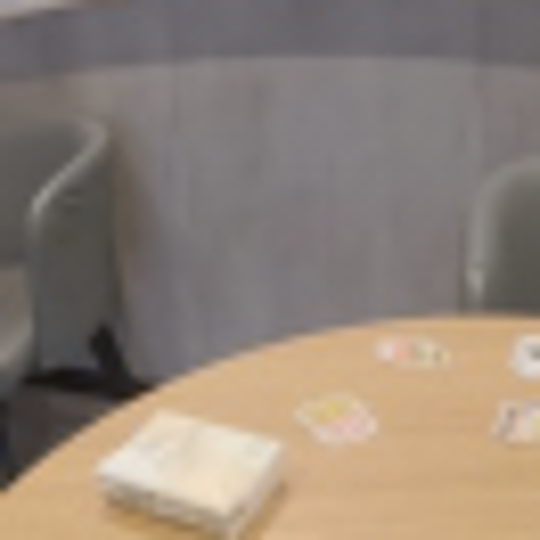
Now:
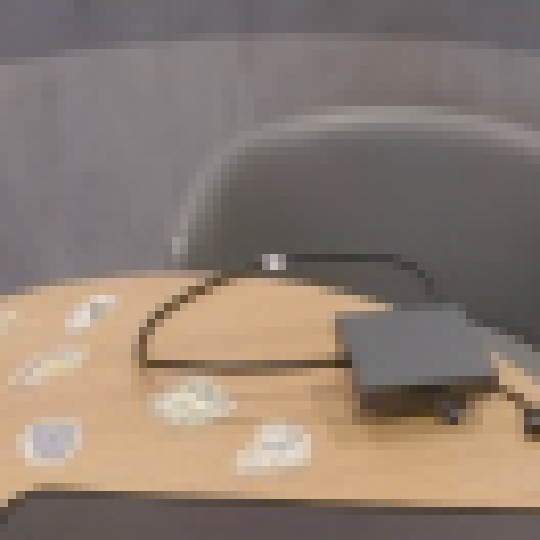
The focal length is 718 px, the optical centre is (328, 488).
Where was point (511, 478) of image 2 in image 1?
out of view
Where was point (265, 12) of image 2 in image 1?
[504, 40]
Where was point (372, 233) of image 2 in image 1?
out of view
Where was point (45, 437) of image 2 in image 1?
out of view
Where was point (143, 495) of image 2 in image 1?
out of view
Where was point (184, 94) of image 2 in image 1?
[410, 115]
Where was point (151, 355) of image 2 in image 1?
out of view
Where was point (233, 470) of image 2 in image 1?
out of view
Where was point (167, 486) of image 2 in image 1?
out of view
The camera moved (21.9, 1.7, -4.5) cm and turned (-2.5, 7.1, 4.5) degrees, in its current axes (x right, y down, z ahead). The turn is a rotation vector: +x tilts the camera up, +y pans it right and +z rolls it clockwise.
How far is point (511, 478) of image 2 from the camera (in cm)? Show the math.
Same point in image 1: out of view, so can't triangulate
Depth by eye ≈ 32.2 cm
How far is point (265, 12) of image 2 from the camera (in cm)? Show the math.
Same point in image 1: (504, 40)
Lens distortion: too large to triangulate
Depth by eye ≈ 105.4 cm
